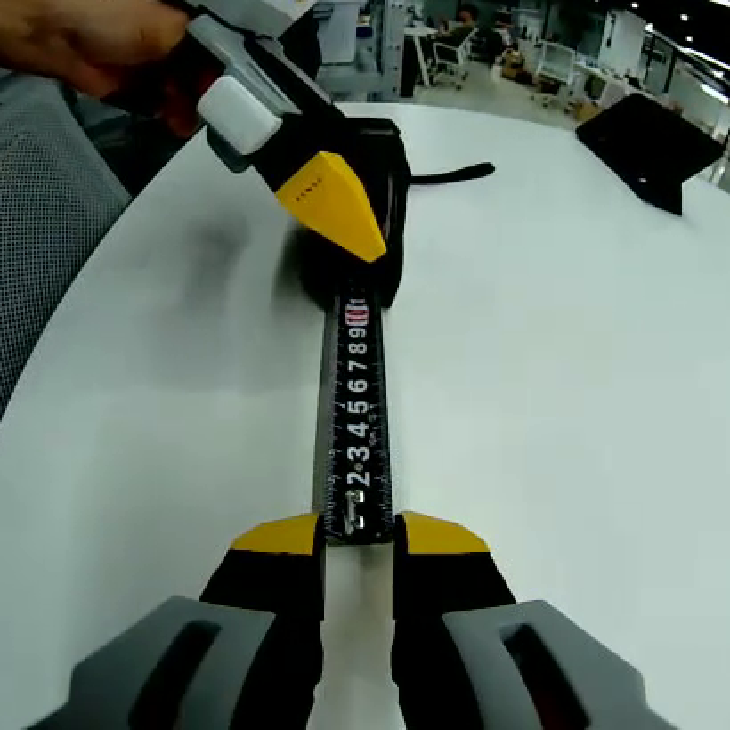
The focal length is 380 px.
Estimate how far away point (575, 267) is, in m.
0.23
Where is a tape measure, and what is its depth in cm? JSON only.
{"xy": [353, 383], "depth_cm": 14.5}
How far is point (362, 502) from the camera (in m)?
0.11
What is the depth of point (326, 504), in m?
0.11
